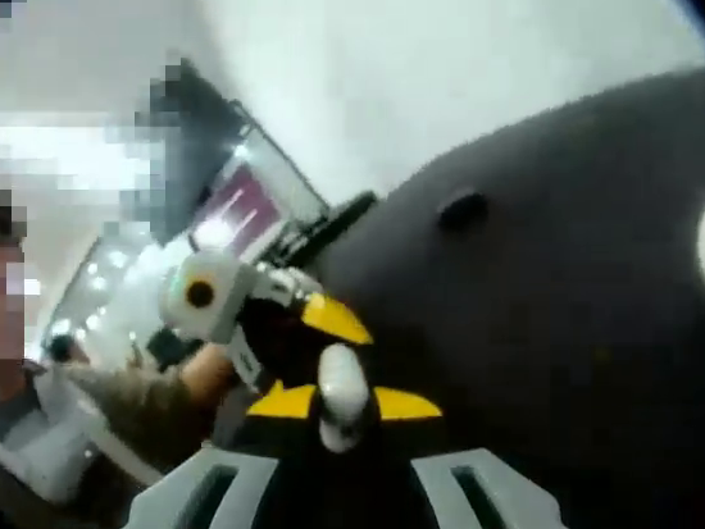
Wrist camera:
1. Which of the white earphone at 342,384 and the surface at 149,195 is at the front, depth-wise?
white earphone at 342,384
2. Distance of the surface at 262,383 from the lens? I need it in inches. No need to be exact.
6
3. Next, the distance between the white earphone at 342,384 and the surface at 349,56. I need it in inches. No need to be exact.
35
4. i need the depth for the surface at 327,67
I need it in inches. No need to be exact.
30
